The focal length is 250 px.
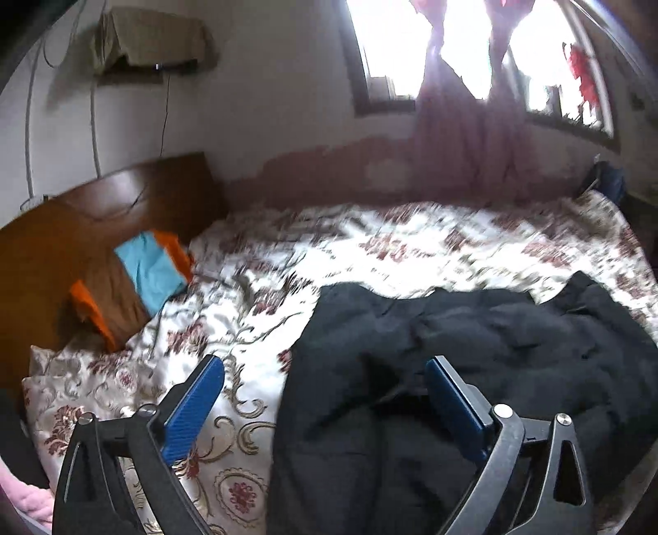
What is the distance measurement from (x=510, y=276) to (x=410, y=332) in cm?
36.8

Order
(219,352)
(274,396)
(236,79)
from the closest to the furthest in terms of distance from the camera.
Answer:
1. (274,396)
2. (219,352)
3. (236,79)

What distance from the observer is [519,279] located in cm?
39.7

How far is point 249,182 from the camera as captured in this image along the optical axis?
4.236 ft

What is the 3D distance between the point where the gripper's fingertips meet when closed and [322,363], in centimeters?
7.2

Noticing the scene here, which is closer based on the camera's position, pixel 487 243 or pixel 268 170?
pixel 487 243

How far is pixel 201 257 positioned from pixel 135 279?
12.17 inches

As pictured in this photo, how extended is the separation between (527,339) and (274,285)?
54.9cm

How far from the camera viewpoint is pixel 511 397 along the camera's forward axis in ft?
0.459

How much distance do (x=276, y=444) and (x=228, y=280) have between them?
2.109ft

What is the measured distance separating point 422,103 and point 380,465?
1255 mm

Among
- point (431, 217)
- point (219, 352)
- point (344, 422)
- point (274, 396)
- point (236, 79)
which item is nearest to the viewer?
point (344, 422)

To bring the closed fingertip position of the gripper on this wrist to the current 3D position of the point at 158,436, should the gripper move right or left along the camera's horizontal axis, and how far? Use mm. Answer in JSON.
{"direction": "left", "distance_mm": 53}

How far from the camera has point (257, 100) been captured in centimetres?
104.5

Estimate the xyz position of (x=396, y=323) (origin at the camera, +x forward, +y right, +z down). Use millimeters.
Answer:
(233, 70, 38)

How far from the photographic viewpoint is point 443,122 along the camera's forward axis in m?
0.864

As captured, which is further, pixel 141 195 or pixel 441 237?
pixel 141 195

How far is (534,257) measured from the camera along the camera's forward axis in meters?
0.426

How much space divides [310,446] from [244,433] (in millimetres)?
128

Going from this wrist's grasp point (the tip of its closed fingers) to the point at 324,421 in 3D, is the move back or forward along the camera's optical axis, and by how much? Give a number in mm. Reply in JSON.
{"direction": "forward", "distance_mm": 32}

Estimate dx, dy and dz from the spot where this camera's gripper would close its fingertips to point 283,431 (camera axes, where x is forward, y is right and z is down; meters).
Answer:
(0.029, -0.029, 0.073)

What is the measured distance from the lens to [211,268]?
832mm

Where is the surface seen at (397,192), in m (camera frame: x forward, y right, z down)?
(1.119, 0.355, -0.440)

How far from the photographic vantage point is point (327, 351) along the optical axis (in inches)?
8.08

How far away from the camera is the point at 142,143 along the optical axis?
0.867 metres

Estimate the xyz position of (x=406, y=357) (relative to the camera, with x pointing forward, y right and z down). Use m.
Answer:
(0.196, 0.069, 0.061)

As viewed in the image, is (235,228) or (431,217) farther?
(235,228)
